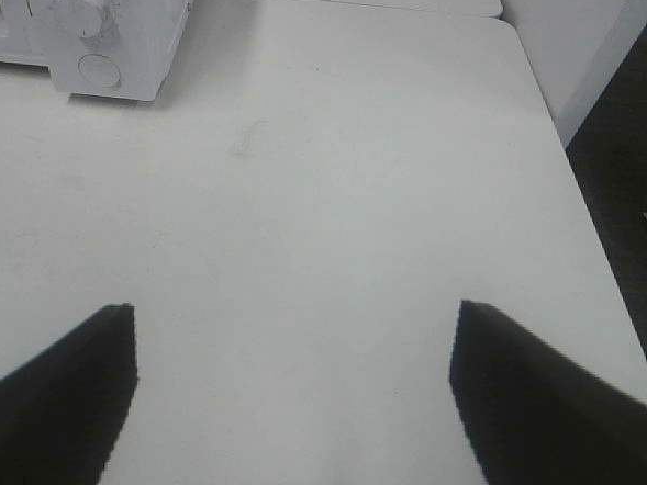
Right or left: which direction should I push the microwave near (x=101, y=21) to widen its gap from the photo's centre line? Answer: left
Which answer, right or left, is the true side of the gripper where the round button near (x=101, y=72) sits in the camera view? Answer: left
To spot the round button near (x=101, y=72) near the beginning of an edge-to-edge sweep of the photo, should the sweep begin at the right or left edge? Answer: left
